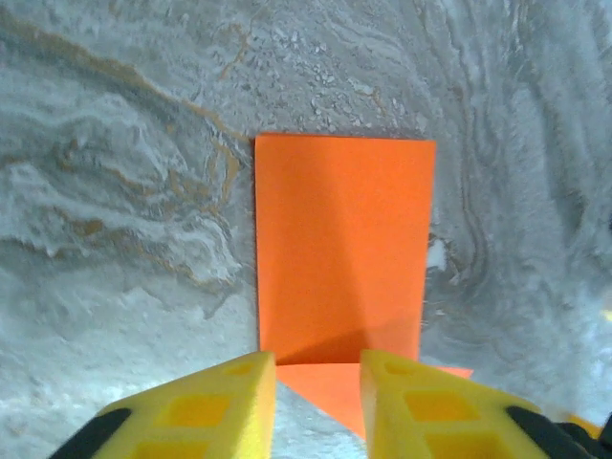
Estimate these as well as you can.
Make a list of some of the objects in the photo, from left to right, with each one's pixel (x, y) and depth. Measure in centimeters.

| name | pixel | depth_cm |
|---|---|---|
| orange folded paper | [335, 388] | 18.3 |
| orange folded paper | [342, 224] | 16.9 |

